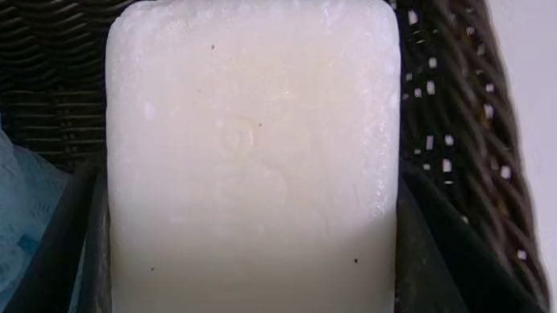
(1) From the white soap bar near (254, 197), how far is pixel (448, 257)?
Solution: About 4.0 cm, straight-line.
(2) What's the camera's distance to pixel (448, 257)?
Solution: It's 10.5 cm away.
(3) If I'm looking through this camera, how far away is the white soap bar near (254, 197)?
Solution: Close to 11.0 cm.
(4) How far back from the lens is pixel (417, 24)?
Solution: Pixel (417, 24) sits about 17.0 cm away.
(5) Pixel (537, 87): more than 70 cm from the lens or not?
Solution: Nope
(6) what is distance of pixel (226, 213) to the camera
Solution: Its depth is about 11.0 cm.
(7) How far away from the viewer does pixel (89, 219) sit?
Solution: It's about 10.4 cm away.
